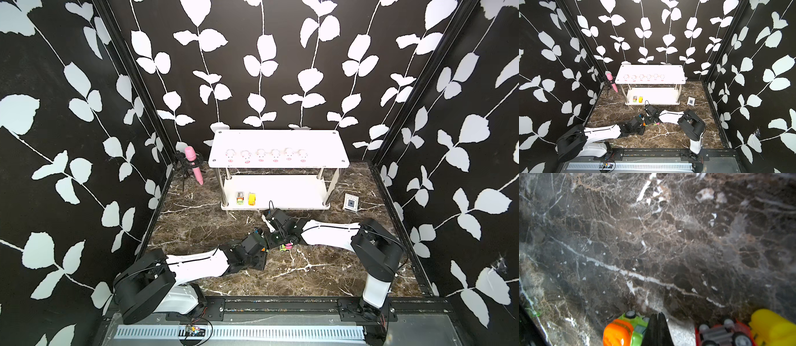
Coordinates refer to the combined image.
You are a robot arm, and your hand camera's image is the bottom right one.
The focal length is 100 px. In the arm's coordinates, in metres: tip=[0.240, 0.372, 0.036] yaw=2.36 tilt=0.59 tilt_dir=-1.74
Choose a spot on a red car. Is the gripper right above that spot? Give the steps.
Red car: pixel (723, 333)
Spot straight below the gripper: (663, 307)
Gap right in the image ≈ 0.058 m
Gap up in the image ≈ -0.004 m
Image right, in the arm's axes = (cos(yaw), sin(yaw)) = (cos(2.36), sin(2.36)) = (-0.710, 0.704)
Image up, in the arm's axes = (-sin(yaw), cos(yaw)) = (-0.704, -0.710)
Move = gap right * image right + gap up * image up = 0.058 * (-0.710, 0.704) + (-0.004) * (-0.704, -0.710) = (-0.038, 0.044) m
Goal = tip + move = (0.240, 0.372) + (-0.038, 0.044) = (0.202, 0.416) m
Distance to move = sqrt((-0.038)^2 + 0.044^2) = 0.058 m
Lined up (within 0.02 m)? 0.058 >= 0.02, so no
